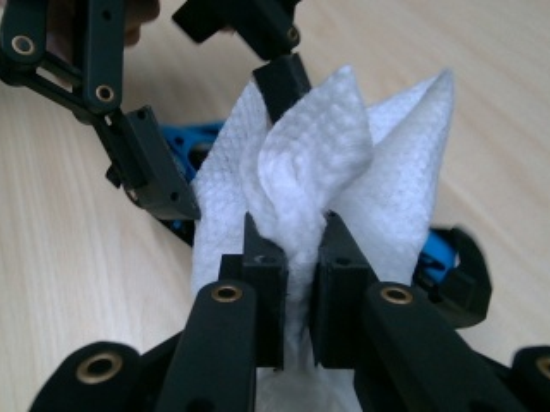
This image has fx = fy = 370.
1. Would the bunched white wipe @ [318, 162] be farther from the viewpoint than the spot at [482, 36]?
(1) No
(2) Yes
(1)
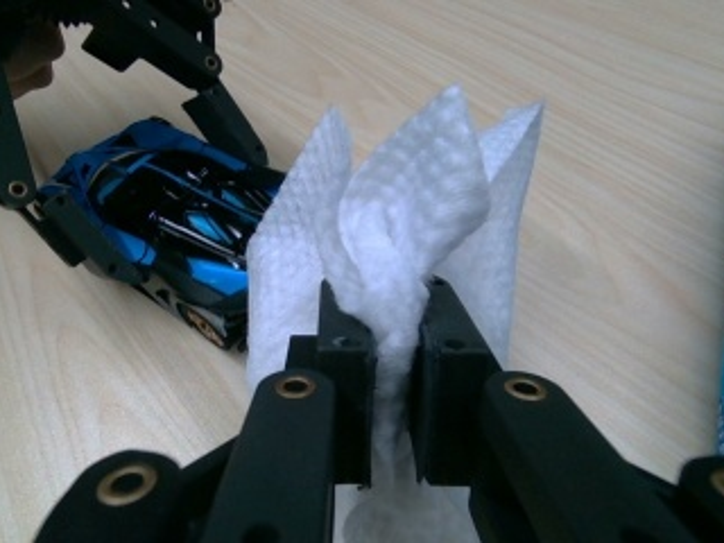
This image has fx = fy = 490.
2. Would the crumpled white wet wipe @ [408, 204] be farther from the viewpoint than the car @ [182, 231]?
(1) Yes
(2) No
(2)
